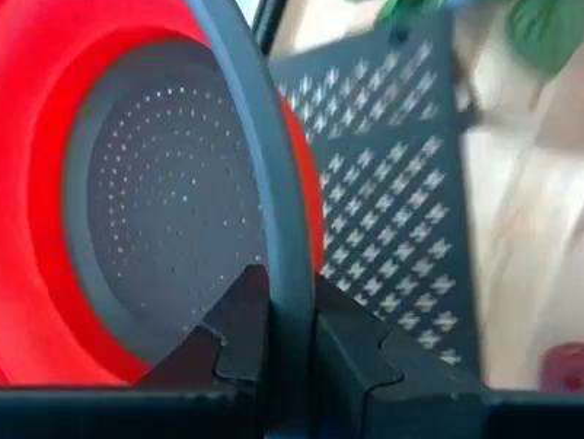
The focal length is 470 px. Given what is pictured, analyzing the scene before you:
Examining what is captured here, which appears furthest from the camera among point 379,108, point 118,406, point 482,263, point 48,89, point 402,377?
point 482,263

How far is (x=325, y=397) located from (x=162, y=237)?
10.9 cm

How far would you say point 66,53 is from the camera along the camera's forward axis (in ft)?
0.530

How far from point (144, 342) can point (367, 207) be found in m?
0.124

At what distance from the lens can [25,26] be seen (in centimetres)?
15.5

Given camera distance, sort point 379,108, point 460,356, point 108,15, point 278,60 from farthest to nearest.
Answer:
1. point 278,60
2. point 379,108
3. point 460,356
4. point 108,15

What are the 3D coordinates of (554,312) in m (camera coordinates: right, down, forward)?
(0.163, 0.059, 0.316)

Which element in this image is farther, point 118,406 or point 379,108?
point 379,108

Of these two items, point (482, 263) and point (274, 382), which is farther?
point (482, 263)

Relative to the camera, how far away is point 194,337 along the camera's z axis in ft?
0.236

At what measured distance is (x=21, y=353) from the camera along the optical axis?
174 millimetres

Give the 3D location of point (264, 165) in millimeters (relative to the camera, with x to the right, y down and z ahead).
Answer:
(-5, -10, 84)

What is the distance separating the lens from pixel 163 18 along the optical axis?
14.2cm

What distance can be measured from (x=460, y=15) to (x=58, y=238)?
0.329 metres

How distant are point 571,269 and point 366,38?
0.640ft

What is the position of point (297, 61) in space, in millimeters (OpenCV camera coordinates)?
(3, -89, 269)

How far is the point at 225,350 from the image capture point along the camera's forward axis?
6.8cm

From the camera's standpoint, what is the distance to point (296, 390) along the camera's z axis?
8.2 cm

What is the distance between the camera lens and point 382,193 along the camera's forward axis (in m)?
0.236

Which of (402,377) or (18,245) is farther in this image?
(18,245)

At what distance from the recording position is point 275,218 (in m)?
0.085

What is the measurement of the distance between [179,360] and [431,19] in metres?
0.223

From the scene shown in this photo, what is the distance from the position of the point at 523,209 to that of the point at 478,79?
0.327 ft
